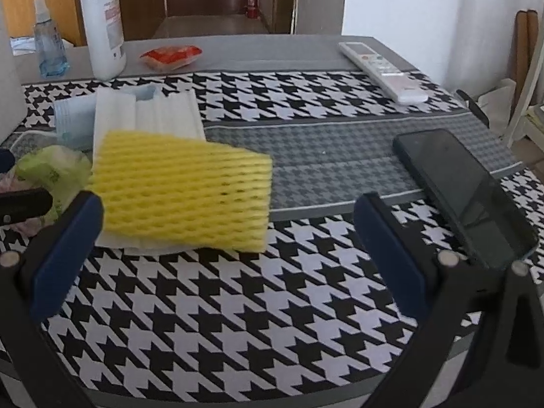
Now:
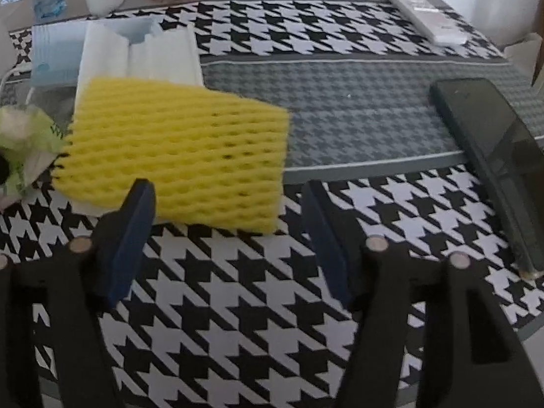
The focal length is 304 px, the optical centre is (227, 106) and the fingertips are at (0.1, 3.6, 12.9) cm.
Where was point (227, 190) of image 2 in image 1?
[224, 219]
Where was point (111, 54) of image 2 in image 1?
[121, 115]
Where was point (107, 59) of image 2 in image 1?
[117, 119]
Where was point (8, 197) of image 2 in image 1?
[44, 225]
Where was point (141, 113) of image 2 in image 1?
[151, 160]
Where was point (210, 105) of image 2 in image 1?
[209, 153]
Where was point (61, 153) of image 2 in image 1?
[84, 191]
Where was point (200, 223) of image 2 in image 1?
[205, 246]
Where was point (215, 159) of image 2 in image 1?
[214, 195]
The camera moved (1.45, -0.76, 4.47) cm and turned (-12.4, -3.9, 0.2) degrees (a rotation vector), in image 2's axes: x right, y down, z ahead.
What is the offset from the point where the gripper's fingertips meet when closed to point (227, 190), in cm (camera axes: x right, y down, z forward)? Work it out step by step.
Same point in image 1: (224, 219)
Lens distortion: too large to triangulate
Estimated depth ≈ 13.4 cm
Right of the camera = (x - centre x) · depth / focal length = (227 - 227) · 13.4 / 304 = 0.0 cm
Down from the camera = (y - centre y) · depth / focal length = (190 - 106) · 13.4 / 304 = 3.7 cm
From the fingertips = (right, down, depth) - fingertips = (0.0, 3.7, 13.4) - (0.1, 3.6, 12.9) = (-0.1, 0.1, 0.5) cm
Would the fingertips close on that exact spot? yes
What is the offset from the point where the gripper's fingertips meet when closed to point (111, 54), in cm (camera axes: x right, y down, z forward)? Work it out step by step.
Same point in image 1: (121, 115)
Lens distortion: too large to triangulate
Estimated depth ≈ 18.0 cm
Right of the camera ≈ -7.3 cm
Down from the camera ≈ -3.3 cm
From the fingertips = (right, down, depth) - fingertips = (-7.3, -3.3, 18.0) - (0.1, 3.6, 12.9) = (-7.4, -6.9, 5.1) cm
Would the fingertips close on that exact spot? no
